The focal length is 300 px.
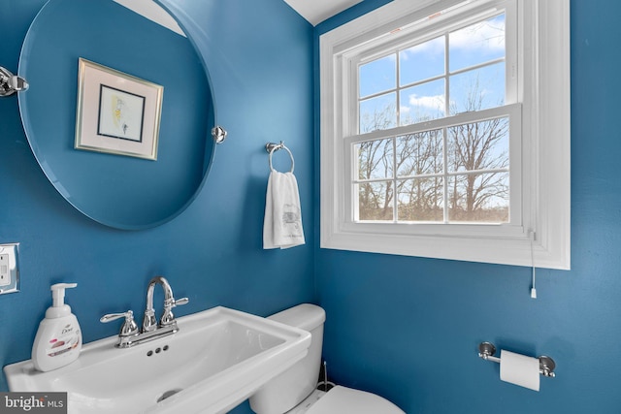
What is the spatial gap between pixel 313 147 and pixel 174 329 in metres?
1.13

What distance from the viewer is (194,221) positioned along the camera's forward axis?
111 centimetres

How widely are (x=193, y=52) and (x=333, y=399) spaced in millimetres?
1484

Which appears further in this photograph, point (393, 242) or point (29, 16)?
point (393, 242)

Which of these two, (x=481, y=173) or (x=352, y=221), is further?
(x=352, y=221)

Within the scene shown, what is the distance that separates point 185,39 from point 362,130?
92 centimetres

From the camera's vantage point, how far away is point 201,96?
1.11 m

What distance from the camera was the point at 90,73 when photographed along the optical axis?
2.75ft

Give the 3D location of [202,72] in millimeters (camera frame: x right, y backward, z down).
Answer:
(-404, -1107, -504)

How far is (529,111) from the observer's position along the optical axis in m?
1.09

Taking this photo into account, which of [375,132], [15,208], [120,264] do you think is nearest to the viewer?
[15,208]

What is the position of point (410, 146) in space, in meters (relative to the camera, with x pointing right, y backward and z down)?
(0.48, -1.42, -0.29)

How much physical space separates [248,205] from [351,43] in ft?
3.26

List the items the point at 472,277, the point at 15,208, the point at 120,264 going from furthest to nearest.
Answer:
the point at 472,277 > the point at 120,264 > the point at 15,208

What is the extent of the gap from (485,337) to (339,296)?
68 cm

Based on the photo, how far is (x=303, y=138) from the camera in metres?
1.61

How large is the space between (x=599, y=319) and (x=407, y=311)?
0.64 meters

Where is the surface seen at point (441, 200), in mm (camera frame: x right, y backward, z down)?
(589, -1327, -30)

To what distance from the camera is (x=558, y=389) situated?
103cm

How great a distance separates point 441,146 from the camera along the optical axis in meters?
1.33

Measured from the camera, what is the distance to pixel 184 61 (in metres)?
1.06

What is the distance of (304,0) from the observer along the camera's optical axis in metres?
1.49
